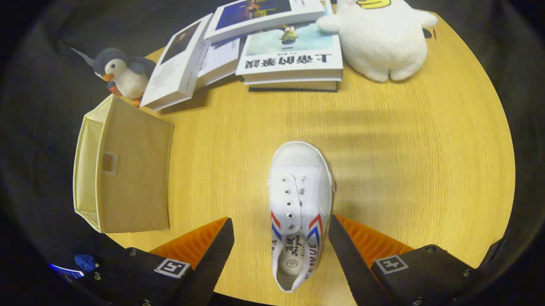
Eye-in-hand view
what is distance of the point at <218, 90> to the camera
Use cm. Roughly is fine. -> 38 centimetres, roughly.
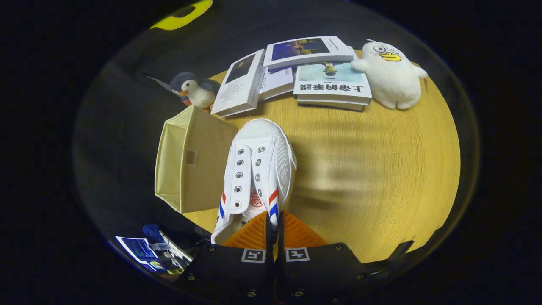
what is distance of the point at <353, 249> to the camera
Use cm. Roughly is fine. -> 21 centimetres, roughly.
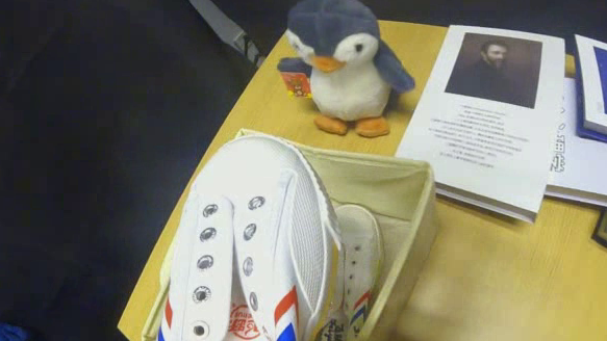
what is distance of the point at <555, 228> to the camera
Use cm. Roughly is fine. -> 31 centimetres, roughly.
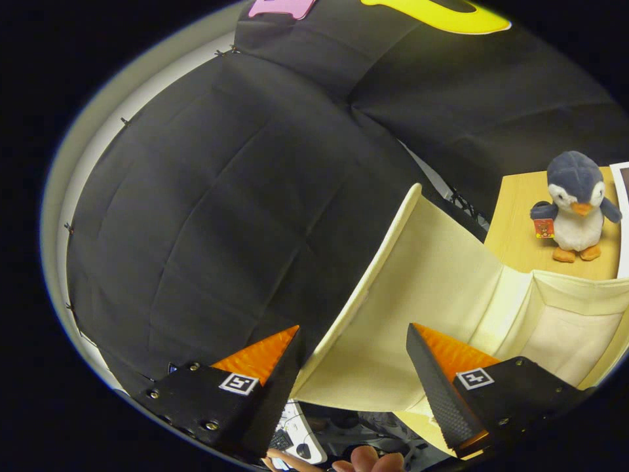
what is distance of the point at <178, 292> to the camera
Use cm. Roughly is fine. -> 61 centimetres, roughly.
